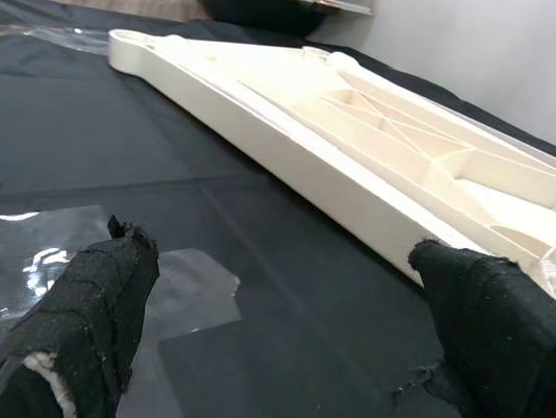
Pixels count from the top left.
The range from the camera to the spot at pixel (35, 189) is 22 centimetres.
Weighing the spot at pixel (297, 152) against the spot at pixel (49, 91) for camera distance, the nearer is the spot at pixel (297, 152).
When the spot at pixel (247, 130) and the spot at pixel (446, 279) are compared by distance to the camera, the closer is the spot at pixel (446, 279).
